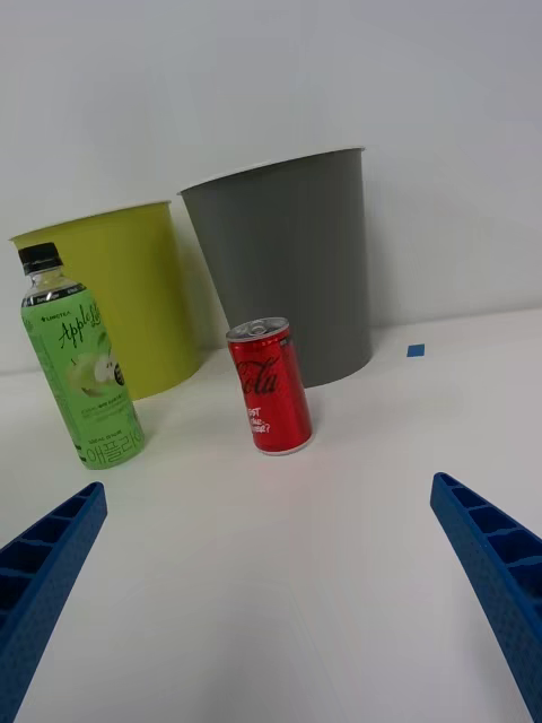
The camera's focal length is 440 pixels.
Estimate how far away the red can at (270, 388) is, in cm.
36.2
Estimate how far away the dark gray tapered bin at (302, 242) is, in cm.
44.8
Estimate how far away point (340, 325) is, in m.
0.472
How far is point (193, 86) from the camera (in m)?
0.561
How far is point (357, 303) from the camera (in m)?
0.481
